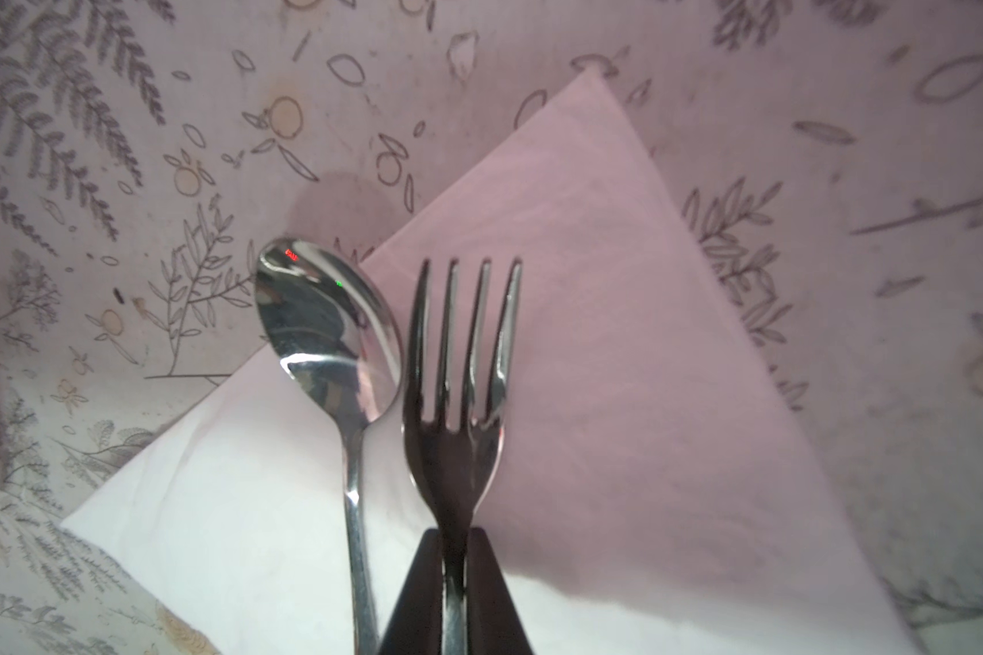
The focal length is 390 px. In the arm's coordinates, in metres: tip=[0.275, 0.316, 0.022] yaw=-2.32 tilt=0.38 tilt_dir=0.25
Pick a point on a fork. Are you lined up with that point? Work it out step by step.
Fork: pixel (455, 468)
Going straight down, the gripper lands at: (460, 528)
Gap right in the image: about 0.001 m
Gap up in the image: about 0.022 m
Image right, in the arm's axes = (cos(yaw), sin(yaw)) = (cos(-2.32), sin(-2.32)) = (-0.681, -0.732)
Image up, in the arm's axes = (-sin(yaw), cos(yaw)) = (0.732, -0.681)
Move = gap right * image right + gap up * image up = 0.001 * (-0.681, -0.732) + 0.022 * (0.732, -0.681) = (0.015, -0.016) m
Target = tip + move = (0.275, 0.316) + (0.015, -0.016) = (0.290, 0.300) m
Length of the move = sqrt(0.015^2 + (-0.016)^2) = 0.022 m
Lined up (within 0.02 m)? 0.022 >= 0.02, so no
